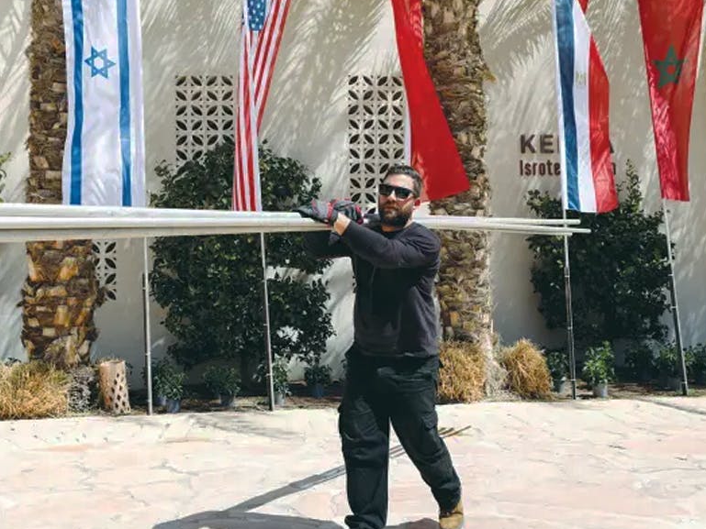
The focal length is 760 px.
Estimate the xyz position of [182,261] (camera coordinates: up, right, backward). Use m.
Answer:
(0.03, -2.02, -8.94)

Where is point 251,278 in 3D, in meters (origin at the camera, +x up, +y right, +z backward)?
(-0.16, -1.20, -8.93)

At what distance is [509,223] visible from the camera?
459 centimetres

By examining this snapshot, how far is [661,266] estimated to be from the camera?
10036mm

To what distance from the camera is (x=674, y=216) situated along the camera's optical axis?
425 inches

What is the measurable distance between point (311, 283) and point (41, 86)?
3790mm

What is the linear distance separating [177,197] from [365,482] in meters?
6.36

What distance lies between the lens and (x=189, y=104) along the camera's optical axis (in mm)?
9613

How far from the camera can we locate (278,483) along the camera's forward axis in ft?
16.0

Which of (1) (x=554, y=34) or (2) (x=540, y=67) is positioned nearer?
(1) (x=554, y=34)

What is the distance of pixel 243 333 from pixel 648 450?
4.70 metres

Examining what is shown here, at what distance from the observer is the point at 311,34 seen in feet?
32.7

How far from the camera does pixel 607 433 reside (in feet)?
22.3

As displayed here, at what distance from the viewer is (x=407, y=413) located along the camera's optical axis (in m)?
3.48

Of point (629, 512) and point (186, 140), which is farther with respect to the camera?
point (186, 140)

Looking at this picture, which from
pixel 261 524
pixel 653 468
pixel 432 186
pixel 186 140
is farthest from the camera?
pixel 186 140

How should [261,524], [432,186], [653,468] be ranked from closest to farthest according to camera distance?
[261,524], [653,468], [432,186]

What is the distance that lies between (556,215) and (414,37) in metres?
3.53

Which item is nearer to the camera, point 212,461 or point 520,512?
point 520,512

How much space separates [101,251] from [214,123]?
2159 millimetres

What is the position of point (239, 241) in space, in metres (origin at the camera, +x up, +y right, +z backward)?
(0.27, -1.35, -8.98)

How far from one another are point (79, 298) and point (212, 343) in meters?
1.64

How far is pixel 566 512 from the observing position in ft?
13.8
